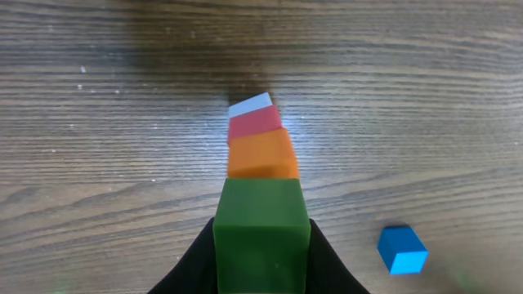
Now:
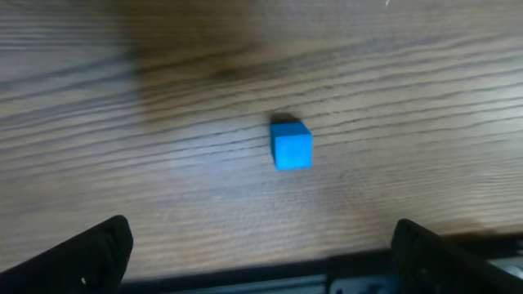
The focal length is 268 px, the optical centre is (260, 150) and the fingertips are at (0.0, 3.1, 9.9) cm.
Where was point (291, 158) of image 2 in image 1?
[403, 267]
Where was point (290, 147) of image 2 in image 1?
[405, 261]
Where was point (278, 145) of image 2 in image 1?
[396, 260]
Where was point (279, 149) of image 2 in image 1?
[397, 262]
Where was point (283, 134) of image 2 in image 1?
[399, 247]
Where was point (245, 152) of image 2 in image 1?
[353, 247]
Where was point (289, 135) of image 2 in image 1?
[406, 250]
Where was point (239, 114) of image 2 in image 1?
[358, 222]
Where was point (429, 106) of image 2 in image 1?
out of view
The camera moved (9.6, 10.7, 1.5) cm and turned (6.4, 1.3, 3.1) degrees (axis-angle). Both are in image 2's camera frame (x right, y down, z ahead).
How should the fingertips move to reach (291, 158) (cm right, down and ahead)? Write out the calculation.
Match in image 1: (403, 267)
Lens distortion: small
Corrected for the turn = (403, 267) rotated by (-6.4, -1.3, -3.1) degrees = (410, 295)
Disparity in y = 295 - 158 = 137 px
Pixels from centre = 295 - 150 = 145 px
Depth = (focal length × move down - pixels from centre × move ahead) / disparity = (268 × 10.7 - 145 × 1.5) / 137 = (2867.6 - 217.5) / 137 = 2650.1 / 137 = 19.3 cm
Right of the camera = (x - centre x) × depth / focal length = (291 - 260) × 19.3 / 268 = 2.2 cm
Down from the camera = (y - centre y) × depth / focal length = (158 - 150) × 19.3 / 268 = 0.6 cm
From the fingertips = (right, down, depth) - fingertips = (2.2, 0.6, 19.3) - (0.0, 3.1, 9.9) = (2.2, -2.5, 9.4) cm
Between the fingers? no
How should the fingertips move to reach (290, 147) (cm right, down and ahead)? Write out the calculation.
Match in image 1: (405, 261)
Lens distortion: small
Corrected for the turn = (405, 261) rotated by (-6.4, -1.3, -3.1) degrees = (411, 288)
Disparity in y = 288 - 147 = 141 px
Pixels from centre = 288 - 150 = 138 px
Depth = (focal length × move down - pixels from centre × move ahead) / disparity = (268 × 10.7 - 138 × 1.5) / 141 = (2867.6 - 207) / 141 = 2660.6 / 141 = 18.9 cm
Right of the camera = (x - centre x) × depth / focal length = (290 - 260) × 18.9 / 268 = 2.1 cm
Down from the camera = (y - centre y) × depth / focal length = (147 - 150) × 18.9 / 268 = -0.2 cm
From the fingertips = (right, down, depth) - fingertips = (2.1, -0.2, 18.9) - (0.0, 3.1, 9.9) = (2.1, -3.3, 9.0) cm
Between the fingers? no
